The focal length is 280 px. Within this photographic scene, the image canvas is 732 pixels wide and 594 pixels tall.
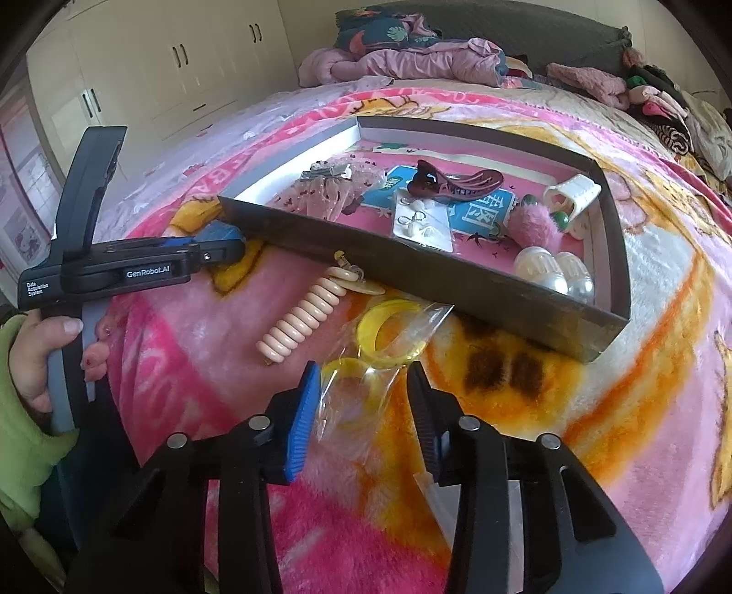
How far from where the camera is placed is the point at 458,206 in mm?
204

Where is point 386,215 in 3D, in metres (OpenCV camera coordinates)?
(0.017, -0.065, 0.209)

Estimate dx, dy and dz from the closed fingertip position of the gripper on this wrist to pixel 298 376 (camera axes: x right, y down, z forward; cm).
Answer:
(-3.6, 0.5, 1.6)

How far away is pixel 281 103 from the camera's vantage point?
0.86 meters

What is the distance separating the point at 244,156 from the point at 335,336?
417 mm

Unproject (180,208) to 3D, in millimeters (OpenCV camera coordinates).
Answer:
(-229, -116, 284)

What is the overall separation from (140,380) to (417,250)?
21.1 cm

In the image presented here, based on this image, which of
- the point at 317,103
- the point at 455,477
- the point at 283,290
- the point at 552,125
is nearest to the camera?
the point at 455,477

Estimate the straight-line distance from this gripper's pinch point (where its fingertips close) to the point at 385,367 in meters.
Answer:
0.01

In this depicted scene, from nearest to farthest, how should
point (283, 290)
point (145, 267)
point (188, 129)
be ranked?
point (145, 267) → point (283, 290) → point (188, 129)

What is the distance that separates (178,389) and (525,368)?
212 mm

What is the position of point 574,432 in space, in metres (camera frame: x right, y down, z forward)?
(0.102, 0.064, 0.095)

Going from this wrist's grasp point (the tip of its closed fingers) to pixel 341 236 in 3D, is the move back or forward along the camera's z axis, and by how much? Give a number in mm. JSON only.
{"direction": "forward", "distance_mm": 26}

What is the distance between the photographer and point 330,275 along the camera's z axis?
0.15 metres

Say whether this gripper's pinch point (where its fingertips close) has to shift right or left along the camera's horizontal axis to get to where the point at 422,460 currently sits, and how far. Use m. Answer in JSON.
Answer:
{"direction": "right", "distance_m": 0.025}

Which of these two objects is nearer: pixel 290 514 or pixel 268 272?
pixel 290 514

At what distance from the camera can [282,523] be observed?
0.10 metres

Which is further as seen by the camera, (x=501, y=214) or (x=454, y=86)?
(x=454, y=86)

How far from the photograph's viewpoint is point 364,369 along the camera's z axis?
0.13 meters

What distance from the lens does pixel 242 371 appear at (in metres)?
0.15

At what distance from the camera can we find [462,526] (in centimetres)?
4.3

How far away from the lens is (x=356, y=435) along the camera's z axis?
0.12 m

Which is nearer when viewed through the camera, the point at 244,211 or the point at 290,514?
the point at 290,514

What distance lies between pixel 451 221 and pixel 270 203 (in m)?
0.17

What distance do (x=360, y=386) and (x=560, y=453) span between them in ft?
0.30

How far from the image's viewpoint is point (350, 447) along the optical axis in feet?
0.39

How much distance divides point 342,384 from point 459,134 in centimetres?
29.6
